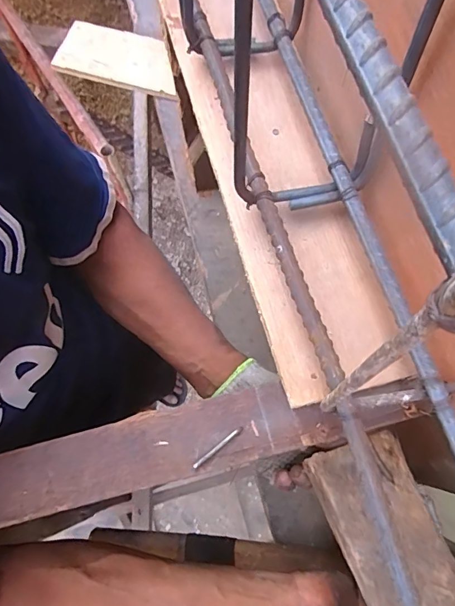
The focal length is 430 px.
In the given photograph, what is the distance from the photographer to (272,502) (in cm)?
49.1

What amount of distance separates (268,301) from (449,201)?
0.690ft

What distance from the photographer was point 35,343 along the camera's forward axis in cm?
33.0

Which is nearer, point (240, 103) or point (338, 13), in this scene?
point (338, 13)

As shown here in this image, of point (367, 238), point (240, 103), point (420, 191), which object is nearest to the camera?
point (420, 191)

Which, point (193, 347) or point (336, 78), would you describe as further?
point (193, 347)

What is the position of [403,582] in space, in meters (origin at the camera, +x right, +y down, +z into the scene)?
(0.093, 0.148, 0.220)

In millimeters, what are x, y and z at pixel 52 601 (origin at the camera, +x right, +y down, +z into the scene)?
(-129, 221, 311)

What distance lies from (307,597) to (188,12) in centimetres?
45.9

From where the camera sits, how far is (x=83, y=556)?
34.1 centimetres

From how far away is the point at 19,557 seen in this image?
13.14 inches

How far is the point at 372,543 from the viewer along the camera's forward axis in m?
0.32

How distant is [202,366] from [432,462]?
9.29 inches

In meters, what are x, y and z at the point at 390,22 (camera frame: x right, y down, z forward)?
(0.091, -0.157, 0.245)

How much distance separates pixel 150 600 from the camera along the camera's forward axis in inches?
12.65

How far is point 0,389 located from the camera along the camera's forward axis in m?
0.32

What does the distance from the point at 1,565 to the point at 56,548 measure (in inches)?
1.58

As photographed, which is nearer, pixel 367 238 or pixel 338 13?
pixel 338 13

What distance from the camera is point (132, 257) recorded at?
0.43m

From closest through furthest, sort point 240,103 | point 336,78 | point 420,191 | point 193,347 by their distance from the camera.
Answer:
point 420,191 → point 240,103 → point 336,78 → point 193,347

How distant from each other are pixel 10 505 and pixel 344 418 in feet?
0.75

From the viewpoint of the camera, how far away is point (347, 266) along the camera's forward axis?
318mm

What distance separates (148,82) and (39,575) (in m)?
0.66
